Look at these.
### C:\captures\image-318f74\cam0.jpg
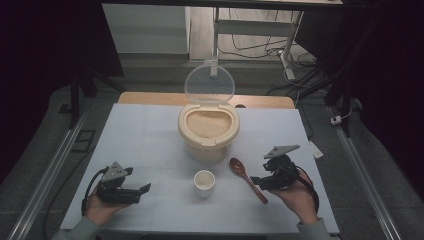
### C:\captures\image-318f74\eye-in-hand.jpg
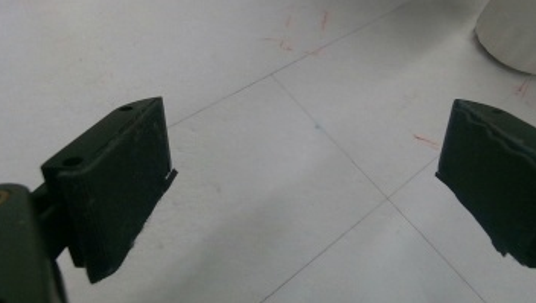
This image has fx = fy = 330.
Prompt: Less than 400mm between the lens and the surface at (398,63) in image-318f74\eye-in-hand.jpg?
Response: yes

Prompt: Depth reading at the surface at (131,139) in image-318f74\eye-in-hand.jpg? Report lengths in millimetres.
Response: 79mm

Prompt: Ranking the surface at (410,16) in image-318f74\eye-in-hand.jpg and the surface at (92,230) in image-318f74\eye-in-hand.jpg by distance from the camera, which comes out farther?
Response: the surface at (410,16) in image-318f74\eye-in-hand.jpg

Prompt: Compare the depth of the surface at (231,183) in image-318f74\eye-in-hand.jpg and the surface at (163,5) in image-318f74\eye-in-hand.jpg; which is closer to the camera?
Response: the surface at (231,183) in image-318f74\eye-in-hand.jpg

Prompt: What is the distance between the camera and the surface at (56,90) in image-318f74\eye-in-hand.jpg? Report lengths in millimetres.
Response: 176mm

